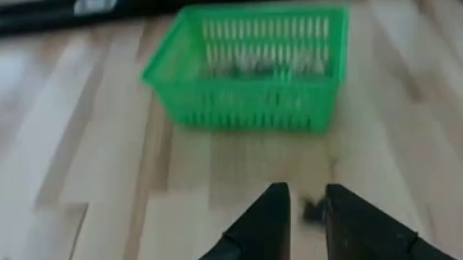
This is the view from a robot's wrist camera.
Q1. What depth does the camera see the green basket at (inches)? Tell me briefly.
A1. The distance from the camera to the green basket is 15.0in.

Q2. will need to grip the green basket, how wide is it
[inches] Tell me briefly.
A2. The green basket measures 5.9in across.

